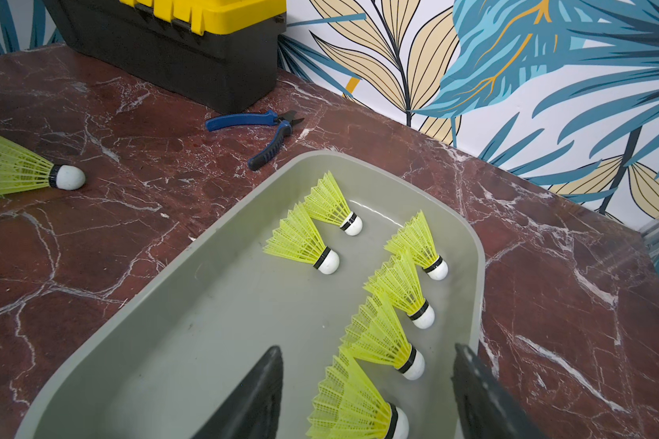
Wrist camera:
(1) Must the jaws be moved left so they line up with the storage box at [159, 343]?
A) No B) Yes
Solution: B
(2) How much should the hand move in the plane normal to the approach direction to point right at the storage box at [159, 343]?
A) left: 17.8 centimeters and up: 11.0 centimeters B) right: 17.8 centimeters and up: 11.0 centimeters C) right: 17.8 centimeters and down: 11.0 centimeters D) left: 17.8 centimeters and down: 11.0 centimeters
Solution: D
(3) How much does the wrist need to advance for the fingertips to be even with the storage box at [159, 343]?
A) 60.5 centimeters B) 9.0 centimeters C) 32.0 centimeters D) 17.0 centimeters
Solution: B
